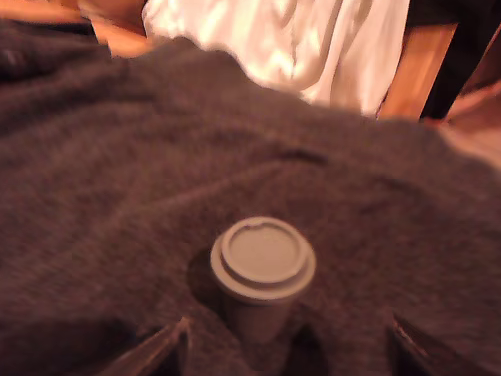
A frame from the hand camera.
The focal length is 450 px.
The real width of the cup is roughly 3.4 centimeters.
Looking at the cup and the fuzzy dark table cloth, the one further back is the fuzzy dark table cloth.
